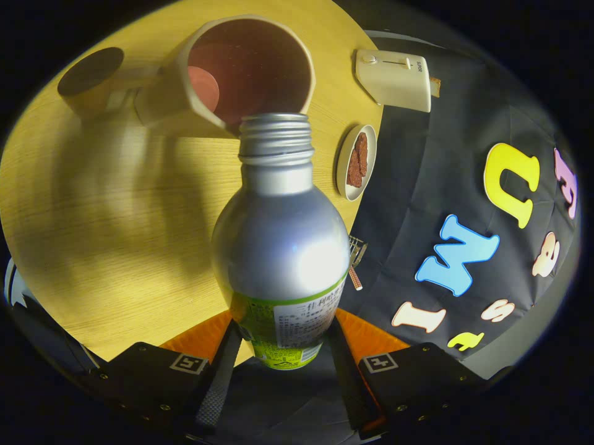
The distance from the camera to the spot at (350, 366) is 7.0 cm.
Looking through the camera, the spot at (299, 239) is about 7.2 cm away.
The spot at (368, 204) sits 79.8 cm from the camera.
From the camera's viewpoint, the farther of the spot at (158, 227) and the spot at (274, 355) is the spot at (158, 227).
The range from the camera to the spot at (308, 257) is 7.2 cm.
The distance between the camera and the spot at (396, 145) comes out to 68.5 cm.
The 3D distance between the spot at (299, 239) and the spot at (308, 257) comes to 0.8 cm.
